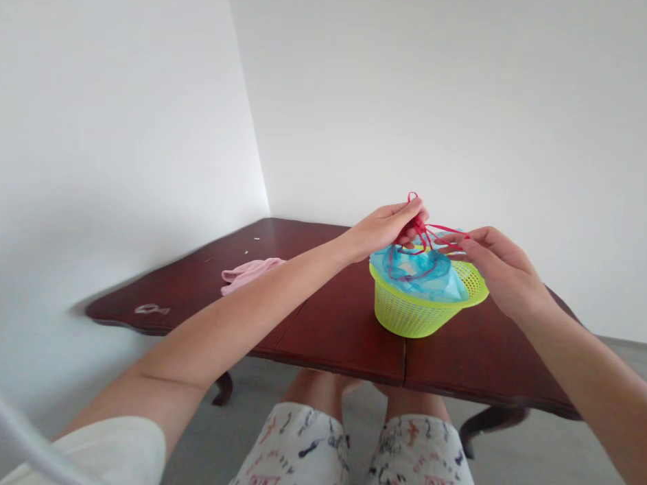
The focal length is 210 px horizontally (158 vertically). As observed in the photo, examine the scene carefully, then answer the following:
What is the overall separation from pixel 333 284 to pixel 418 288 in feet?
1.34

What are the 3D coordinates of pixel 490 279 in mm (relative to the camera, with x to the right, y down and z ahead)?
(185, 55, 206)

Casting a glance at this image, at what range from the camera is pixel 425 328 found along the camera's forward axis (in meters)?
0.45

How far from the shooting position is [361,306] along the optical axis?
2.023 ft

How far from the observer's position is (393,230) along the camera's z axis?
0.27 metres

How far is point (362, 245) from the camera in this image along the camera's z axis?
0.26 m

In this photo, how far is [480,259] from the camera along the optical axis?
217 millimetres

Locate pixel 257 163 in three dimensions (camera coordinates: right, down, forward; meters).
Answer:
(-0.317, -0.533, 1.157)

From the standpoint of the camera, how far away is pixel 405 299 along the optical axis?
0.39 meters

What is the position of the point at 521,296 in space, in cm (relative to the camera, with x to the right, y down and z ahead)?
(20.4, 7.5, 18.6)

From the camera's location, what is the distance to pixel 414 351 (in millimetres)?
471

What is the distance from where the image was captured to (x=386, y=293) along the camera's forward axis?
42.5cm

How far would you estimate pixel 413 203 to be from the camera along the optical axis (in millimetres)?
269
